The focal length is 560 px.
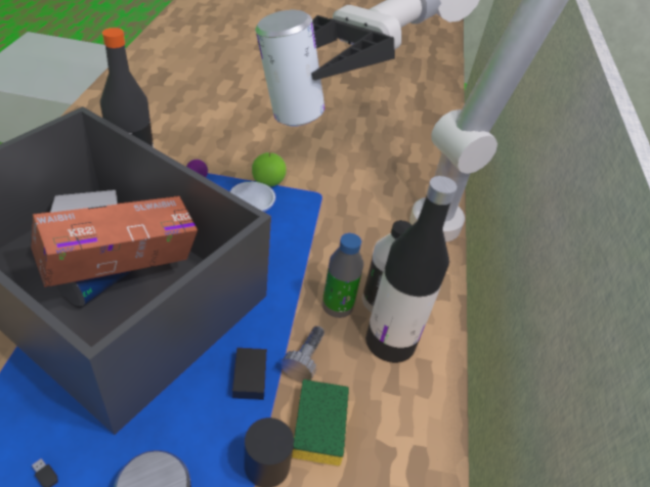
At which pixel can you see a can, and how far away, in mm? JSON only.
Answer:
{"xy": [291, 67], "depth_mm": 638}

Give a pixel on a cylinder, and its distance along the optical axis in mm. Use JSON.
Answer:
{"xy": [268, 452], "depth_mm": 628}

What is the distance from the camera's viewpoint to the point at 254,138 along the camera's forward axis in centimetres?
117.6

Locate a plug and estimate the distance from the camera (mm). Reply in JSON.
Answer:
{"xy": [45, 474], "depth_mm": 634}

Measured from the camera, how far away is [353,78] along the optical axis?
140.6 centimetres

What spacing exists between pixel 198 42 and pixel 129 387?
1.072m

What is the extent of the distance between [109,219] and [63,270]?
9.0 centimetres

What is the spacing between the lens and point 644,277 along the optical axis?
577 millimetres

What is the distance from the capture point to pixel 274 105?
686mm

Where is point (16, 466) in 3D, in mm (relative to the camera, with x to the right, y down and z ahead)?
(-368, 266, 645)

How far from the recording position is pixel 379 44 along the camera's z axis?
2.187 ft

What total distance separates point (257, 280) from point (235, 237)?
0.390 feet

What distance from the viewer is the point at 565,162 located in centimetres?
86.6

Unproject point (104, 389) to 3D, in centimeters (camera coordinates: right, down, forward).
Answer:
(-25.0, 16.5, 61.8)

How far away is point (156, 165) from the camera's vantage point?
2.748ft

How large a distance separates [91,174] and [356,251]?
0.512 metres

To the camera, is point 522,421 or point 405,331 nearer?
point 405,331

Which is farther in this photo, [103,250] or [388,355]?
[388,355]

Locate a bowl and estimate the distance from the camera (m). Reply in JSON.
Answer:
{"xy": [255, 194], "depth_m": 1.035}

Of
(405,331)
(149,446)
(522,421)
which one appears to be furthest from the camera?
(522,421)

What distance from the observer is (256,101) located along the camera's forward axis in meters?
1.281
